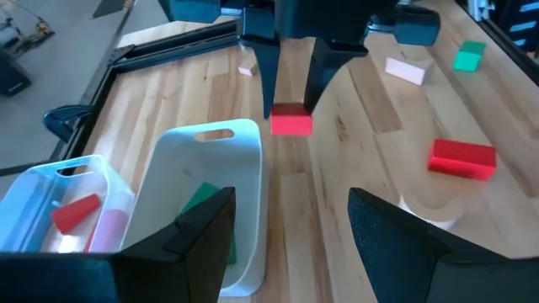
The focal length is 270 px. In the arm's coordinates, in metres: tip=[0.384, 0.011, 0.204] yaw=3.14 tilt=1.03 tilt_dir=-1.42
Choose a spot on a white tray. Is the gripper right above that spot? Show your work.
White tray: at (221, 161)
Going straight down, the gripper lands at: (334, 301)
Error right in the picture ≈ -0.132 m
Error up in the picture ≈ 0.182 m
Picture right, in the arm's axes = (cos(yaw), sin(yaw)) = (cos(3.14), sin(3.14)) = (-1.000, 0.002)
Picture up, in the arm's axes = (-sin(yaw), cos(yaw)) = (-0.002, -1.000)
Move = error right × picture right + error up × picture up = -0.132 × (-1.000, 0.002) + 0.182 × (-0.002, -1.000) = (0.132, -0.182) m
New position = tip + move = (0.384, 0.011) + (0.132, -0.182) = (0.516, -0.171) m
Distance to move = √(0.132² + (-0.182)²) = 0.225 m
Lined up (within 0.02 m)? 0.225 ≥ 0.02, so no
